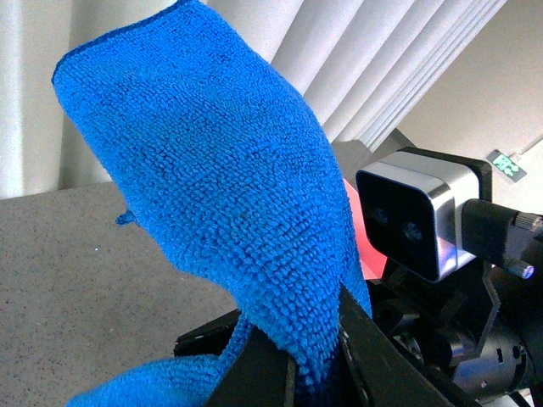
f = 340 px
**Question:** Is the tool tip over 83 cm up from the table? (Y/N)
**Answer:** N

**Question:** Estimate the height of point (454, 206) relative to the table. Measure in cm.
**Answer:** around 38.1 cm

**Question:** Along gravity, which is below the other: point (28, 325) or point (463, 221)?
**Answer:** point (28, 325)

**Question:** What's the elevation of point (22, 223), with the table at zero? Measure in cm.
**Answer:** around 0.0 cm

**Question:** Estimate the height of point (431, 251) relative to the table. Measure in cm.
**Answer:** around 36.3 cm

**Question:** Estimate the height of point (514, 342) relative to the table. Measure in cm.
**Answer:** around 33.5 cm

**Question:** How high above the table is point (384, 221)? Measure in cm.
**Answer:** around 35.4 cm

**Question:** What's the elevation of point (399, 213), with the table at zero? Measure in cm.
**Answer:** around 36.5 cm

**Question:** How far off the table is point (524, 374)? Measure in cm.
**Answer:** around 32.6 cm

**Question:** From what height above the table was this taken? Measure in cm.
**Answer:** around 42.6 cm

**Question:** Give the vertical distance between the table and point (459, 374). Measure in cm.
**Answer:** around 32.2 cm

